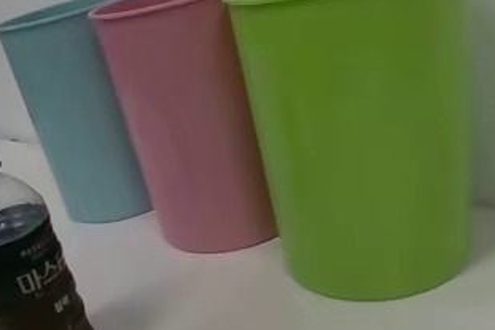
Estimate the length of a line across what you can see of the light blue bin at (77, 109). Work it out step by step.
True size: about 26.9 cm
Edge pixels: (65, 1), (120, 221)
Size in pixels = sqrt((120 - 65)^2 + (221 - 1)^2) = 227 px
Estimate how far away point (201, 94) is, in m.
0.505
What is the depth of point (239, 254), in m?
0.571
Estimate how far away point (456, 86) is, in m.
0.402
